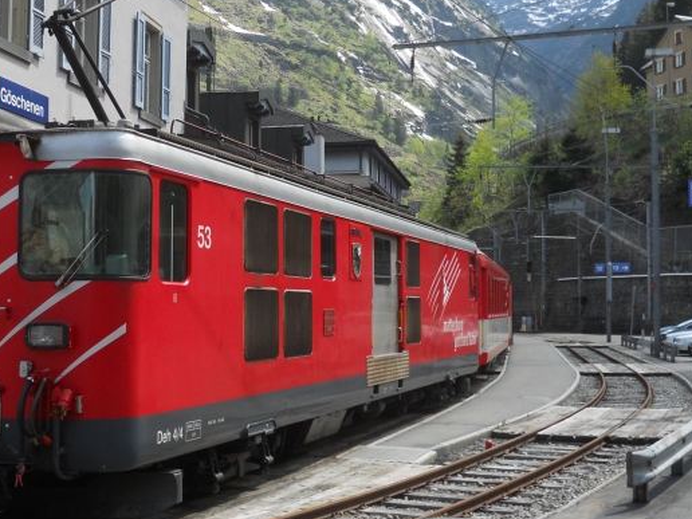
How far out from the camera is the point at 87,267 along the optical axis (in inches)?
319

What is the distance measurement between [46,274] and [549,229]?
226ft

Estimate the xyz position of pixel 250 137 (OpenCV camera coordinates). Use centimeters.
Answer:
(-301, -383, 3497)

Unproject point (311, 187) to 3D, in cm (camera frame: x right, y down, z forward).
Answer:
(-37, -77, 1194)

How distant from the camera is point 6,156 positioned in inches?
329

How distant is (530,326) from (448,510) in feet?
203

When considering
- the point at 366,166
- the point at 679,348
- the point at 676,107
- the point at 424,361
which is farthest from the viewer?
the point at 676,107

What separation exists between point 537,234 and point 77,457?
228ft

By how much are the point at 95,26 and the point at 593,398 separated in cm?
1149

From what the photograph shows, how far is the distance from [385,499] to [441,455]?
3141 mm

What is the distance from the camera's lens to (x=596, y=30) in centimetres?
1790

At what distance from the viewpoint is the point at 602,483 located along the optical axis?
39.9ft

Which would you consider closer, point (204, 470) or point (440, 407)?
point (204, 470)

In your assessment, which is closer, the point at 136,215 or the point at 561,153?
the point at 136,215

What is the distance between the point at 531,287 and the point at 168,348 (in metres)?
65.3

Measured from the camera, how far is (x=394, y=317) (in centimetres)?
1497

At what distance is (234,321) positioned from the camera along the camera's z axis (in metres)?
9.74

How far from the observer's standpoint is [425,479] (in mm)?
11907

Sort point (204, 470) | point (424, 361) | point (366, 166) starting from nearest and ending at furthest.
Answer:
point (204, 470)
point (424, 361)
point (366, 166)

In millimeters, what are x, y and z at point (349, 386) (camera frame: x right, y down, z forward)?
(29, 1461, 13015)

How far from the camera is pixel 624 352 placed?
4130 cm

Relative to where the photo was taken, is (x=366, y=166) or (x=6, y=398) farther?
(x=366, y=166)

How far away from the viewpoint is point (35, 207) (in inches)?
326
